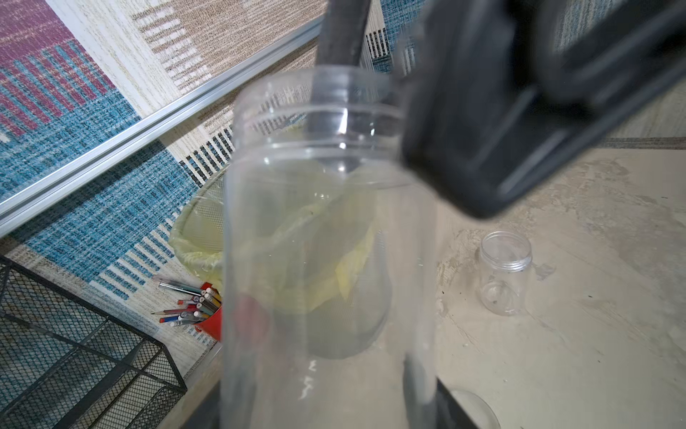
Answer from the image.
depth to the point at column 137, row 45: 0.361 meters.
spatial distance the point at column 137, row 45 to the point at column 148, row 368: 0.518 meters.
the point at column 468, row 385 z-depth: 0.312 meters.
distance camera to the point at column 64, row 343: 0.371 meters.
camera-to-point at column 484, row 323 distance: 0.350 meters.
